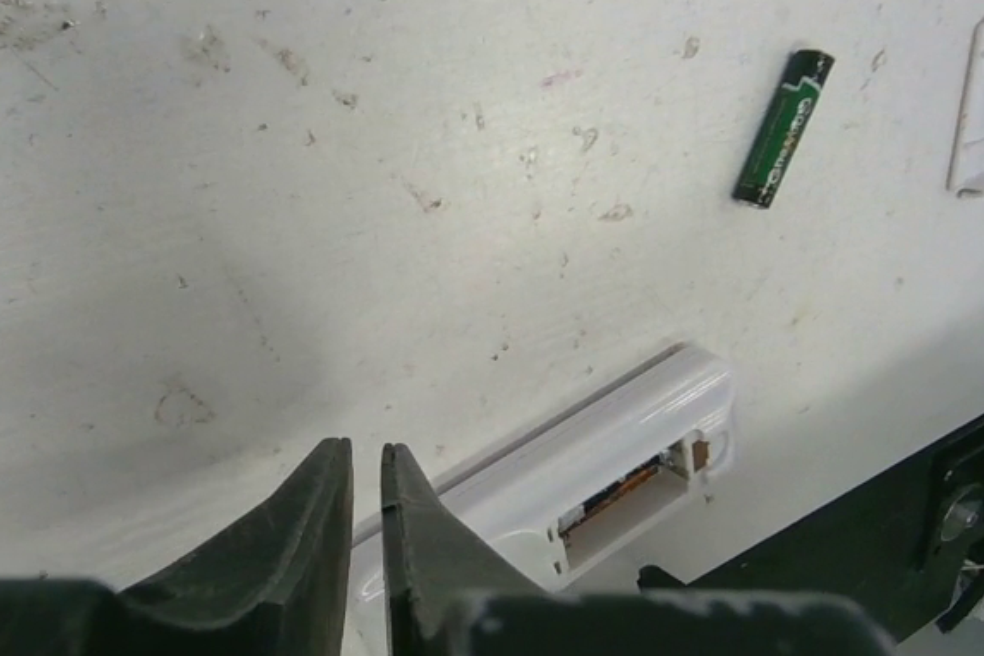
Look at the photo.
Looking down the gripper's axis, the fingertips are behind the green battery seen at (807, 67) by 11.0 centimetres.
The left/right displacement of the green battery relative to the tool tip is 11.7 centimetres to the right.
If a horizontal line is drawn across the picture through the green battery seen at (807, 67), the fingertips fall below it.
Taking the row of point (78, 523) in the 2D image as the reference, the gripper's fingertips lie above it.
